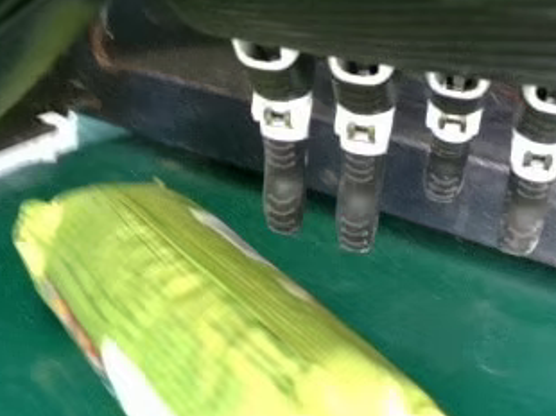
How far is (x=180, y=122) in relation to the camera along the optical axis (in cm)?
33.2

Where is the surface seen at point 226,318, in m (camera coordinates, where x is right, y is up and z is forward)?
(-0.011, -0.023, 0.137)

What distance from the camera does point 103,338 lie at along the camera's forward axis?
155 mm

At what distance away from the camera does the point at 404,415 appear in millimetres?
123

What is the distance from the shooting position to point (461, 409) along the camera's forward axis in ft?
0.583

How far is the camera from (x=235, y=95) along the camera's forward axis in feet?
1.010

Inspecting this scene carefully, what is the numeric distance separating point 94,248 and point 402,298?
11.4cm

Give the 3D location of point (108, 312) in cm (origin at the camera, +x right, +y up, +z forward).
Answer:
(-4.1, -2.5, 15.6)

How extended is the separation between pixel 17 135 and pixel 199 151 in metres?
0.098

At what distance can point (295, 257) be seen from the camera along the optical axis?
0.848ft

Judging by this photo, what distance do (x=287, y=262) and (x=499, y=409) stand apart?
0.104m

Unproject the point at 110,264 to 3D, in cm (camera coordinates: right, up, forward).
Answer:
(-4.3, -1.4, 16.4)

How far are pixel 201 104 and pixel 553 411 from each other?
0.709 ft

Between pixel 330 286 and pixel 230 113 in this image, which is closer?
pixel 330 286

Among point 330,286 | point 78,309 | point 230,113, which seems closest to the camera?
point 78,309

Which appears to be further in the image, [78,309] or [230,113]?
[230,113]

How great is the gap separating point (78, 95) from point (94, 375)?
0.720 ft

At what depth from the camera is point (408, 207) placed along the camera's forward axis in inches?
10.73

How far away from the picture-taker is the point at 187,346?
0.135m

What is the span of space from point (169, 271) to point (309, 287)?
93mm

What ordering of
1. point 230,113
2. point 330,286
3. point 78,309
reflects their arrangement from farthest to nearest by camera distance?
point 230,113 → point 330,286 → point 78,309

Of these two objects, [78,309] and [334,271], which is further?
[334,271]

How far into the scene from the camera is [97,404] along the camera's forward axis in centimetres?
17.2
